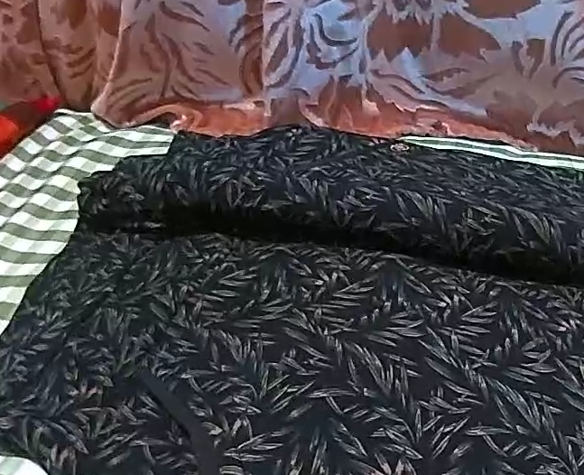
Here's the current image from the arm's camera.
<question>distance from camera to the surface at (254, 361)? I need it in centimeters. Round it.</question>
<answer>22 cm</answer>
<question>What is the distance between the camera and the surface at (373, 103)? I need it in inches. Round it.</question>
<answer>20 in</answer>
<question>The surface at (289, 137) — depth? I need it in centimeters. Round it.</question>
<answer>44 cm</answer>
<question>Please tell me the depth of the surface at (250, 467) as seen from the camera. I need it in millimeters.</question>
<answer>172 mm</answer>
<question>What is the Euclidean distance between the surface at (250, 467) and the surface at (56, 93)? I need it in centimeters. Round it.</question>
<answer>57 cm</answer>
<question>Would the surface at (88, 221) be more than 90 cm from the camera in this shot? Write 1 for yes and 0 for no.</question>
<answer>0</answer>
